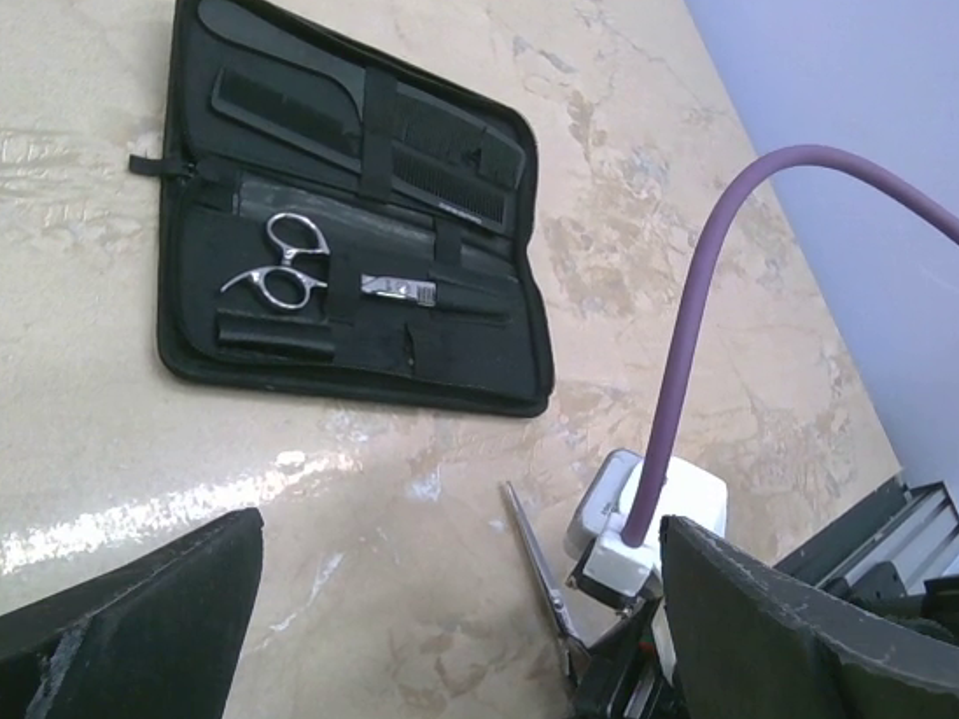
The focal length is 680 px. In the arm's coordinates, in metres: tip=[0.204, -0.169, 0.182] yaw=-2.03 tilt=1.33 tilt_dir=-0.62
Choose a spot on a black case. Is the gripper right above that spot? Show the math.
Black case: pixel (293, 118)
Spot straight below the gripper: (235, 620)
Error right in the picture ~ -0.016 m (as if seen from straight overhead; perspective puts the point's pixel right of the landing spot)
Error up in the picture ~ 0.252 m
Picture right, in the arm's axes = (cos(yaw), sin(yaw)) = (cos(-2.03), sin(-2.03)) = (-0.443, -0.896)
Picture up, in the arm's axes = (-sin(yaw), cos(yaw)) = (0.896, -0.443)
Move = error right * picture right + error up * picture up = -0.016 * (-0.443, -0.896) + 0.252 * (0.896, -0.443) = (0.233, -0.097) m
New position = tip + move = (0.204, -0.169) + (0.233, -0.097) = (0.437, -0.266) m
Distance to move = sqrt(0.233**2 + (-0.097)**2) = 0.252 m
Lined up (within 0.02 m)? 0.252 >= 0.02, so no
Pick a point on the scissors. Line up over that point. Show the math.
Scissors: pixel (420, 293)
Spot straight below the gripper: (235, 620)
Error right in the picture ~ 0.070 m
Error up in the picture ~ 0.179 m
Picture right, in the arm's axes = (cos(yaw), sin(yaw)) = (cos(-2.03), sin(-2.03)) = (-0.443, -0.896)
Picture up, in the arm's axes = (-sin(yaw), cos(yaw)) = (0.896, -0.443)
Move = error right * picture right + error up * picture up = 0.070 * (-0.443, -0.896) + 0.179 * (0.896, -0.443) = (0.129, -0.142) m
New position = tip + move = (0.204, -0.169) + (0.129, -0.142) = (0.333, -0.311) m
Distance to move = sqrt(0.129**2 + (-0.142)**2) = 0.192 m
Lined up already (within 0.02 m)? 0.192 >= 0.02, so no
